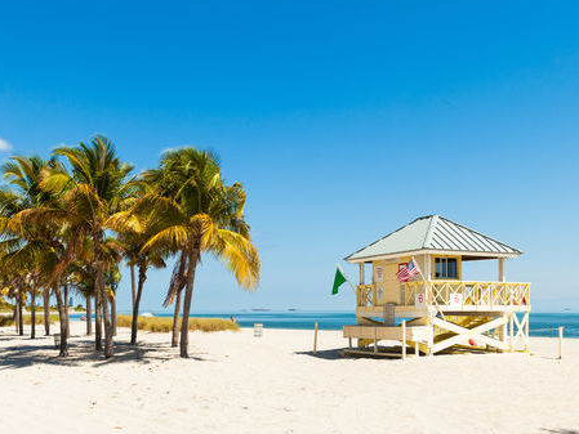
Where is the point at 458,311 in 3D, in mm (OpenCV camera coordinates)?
(6296, 3524, 20244)

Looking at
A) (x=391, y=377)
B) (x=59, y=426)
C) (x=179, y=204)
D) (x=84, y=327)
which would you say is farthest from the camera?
(x=84, y=327)

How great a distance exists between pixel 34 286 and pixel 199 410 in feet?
82.2

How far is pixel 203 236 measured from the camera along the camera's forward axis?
1727cm

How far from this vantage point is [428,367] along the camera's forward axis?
53.9 ft

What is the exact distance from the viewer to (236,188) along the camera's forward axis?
1840cm

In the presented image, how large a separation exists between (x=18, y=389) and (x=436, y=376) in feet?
33.8

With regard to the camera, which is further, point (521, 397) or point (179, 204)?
point (179, 204)

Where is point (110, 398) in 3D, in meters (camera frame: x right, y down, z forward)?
(-3.60, 3.66, 10.77)

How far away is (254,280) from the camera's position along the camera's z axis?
58.5 ft

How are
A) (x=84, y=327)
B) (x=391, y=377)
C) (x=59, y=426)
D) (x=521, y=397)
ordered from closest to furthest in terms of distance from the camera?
(x=59, y=426), (x=521, y=397), (x=391, y=377), (x=84, y=327)

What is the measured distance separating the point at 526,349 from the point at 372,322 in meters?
6.33

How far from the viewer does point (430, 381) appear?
44.9 feet

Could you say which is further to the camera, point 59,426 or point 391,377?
point 391,377

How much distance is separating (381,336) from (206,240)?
24.2ft

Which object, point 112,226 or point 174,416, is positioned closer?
point 174,416

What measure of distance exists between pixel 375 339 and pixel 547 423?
11.5 meters

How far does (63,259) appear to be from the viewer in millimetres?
17544

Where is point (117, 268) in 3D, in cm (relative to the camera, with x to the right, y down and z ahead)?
(-962, 291, 3024)

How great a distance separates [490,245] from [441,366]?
714 cm

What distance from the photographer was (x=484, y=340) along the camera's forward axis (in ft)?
67.4

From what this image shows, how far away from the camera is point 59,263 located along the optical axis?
696 inches

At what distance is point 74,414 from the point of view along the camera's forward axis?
922cm
